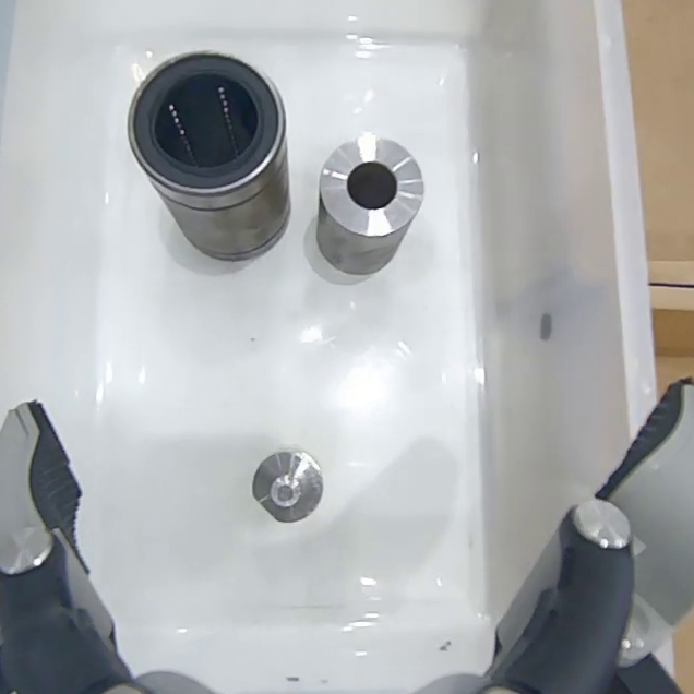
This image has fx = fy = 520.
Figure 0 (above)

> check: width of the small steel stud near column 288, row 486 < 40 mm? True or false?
True.
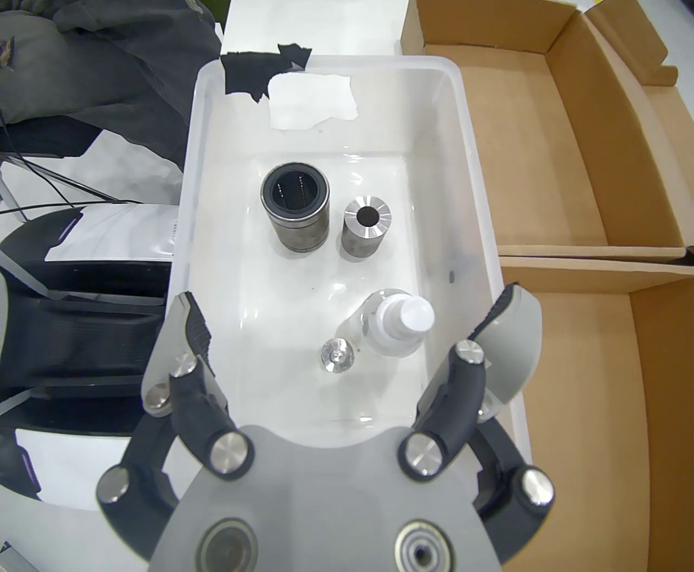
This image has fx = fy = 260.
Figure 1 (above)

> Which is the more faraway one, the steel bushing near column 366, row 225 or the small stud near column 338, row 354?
The steel bushing.
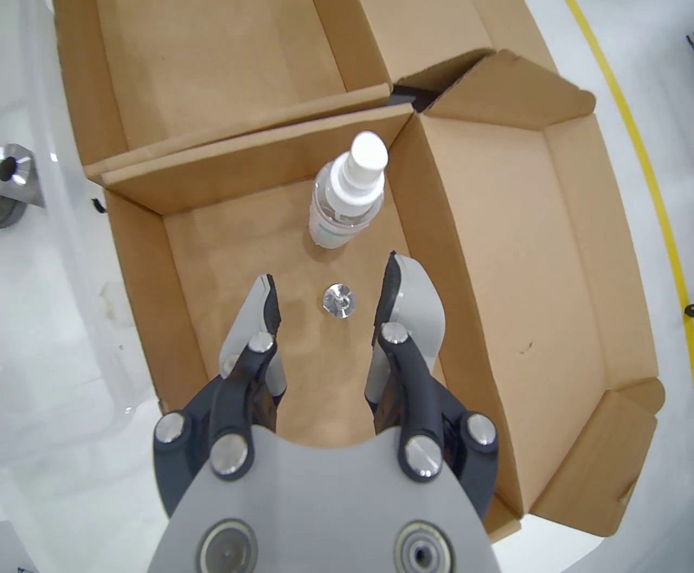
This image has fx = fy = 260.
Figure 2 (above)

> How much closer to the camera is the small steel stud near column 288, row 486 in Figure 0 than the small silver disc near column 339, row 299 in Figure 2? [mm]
52 mm.
